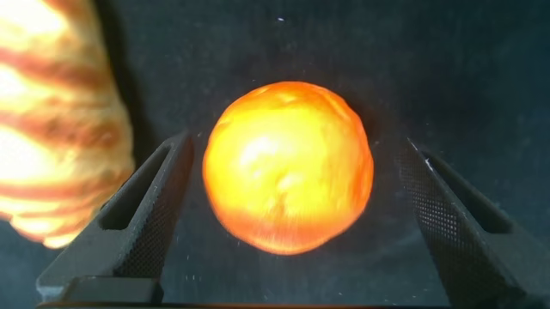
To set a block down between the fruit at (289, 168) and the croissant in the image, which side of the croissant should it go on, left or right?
Right.

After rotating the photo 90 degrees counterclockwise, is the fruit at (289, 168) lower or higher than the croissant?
Higher.

